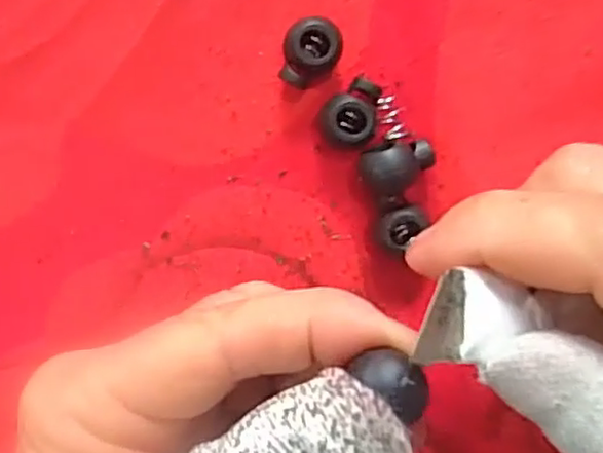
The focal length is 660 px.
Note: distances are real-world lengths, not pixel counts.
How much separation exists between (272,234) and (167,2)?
73mm

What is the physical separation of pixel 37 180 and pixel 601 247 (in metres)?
0.141

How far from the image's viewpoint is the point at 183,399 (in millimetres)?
140

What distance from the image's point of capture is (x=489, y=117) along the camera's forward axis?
0.612 feet

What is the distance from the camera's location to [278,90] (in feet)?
0.616

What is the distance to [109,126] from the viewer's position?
7.26 inches

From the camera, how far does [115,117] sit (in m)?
0.184

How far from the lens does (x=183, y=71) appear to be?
183 mm

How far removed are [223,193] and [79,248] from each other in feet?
0.150

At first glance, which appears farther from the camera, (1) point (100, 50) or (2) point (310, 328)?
(1) point (100, 50)

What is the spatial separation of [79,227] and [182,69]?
56mm

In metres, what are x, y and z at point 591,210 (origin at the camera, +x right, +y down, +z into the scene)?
(0.050, -0.004, 0.130)

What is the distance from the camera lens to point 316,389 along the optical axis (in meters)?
0.138

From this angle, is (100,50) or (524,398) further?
(100,50)

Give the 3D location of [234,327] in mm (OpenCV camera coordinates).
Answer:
(-15, 21, 142)

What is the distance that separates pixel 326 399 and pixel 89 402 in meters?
0.050

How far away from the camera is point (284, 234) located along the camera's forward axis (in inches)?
7.64

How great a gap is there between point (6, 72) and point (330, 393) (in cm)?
12.5

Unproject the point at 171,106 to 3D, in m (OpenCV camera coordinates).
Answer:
(-0.038, -0.035, 0.185)

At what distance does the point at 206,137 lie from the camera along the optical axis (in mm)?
187
